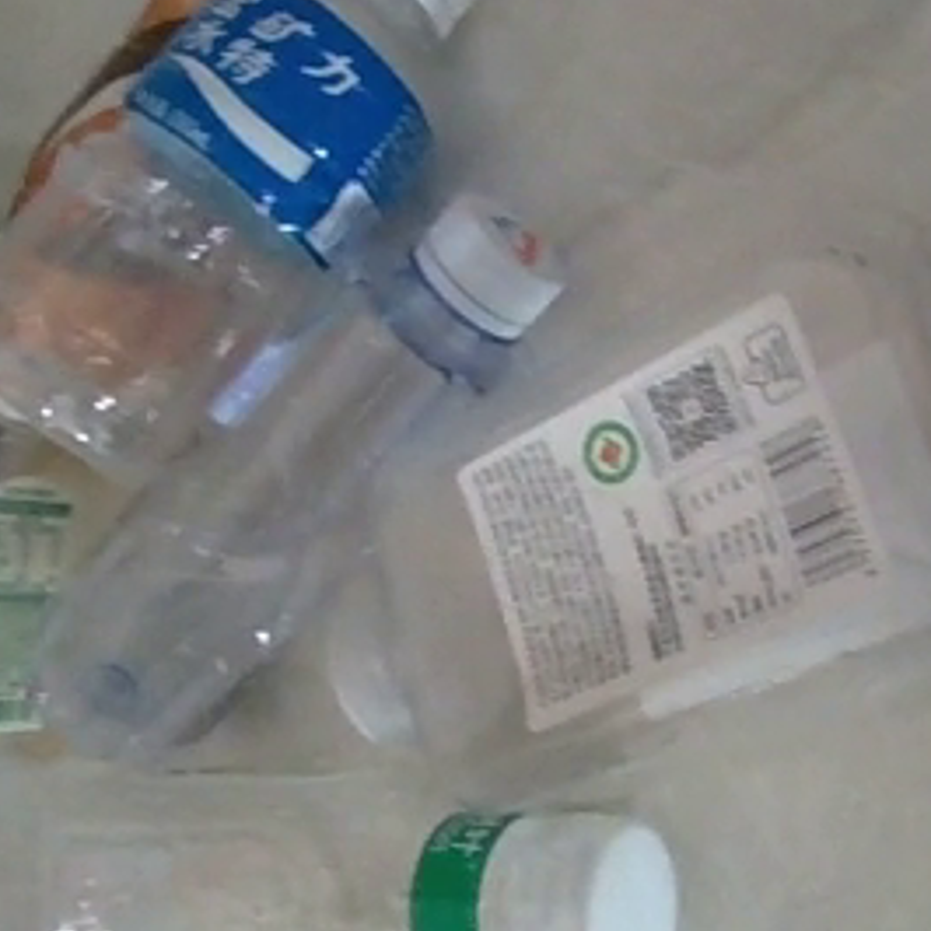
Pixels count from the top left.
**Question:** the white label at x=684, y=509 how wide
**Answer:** roughly 56 millimeters

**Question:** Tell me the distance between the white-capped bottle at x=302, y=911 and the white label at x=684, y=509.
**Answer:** roughly 128 millimeters

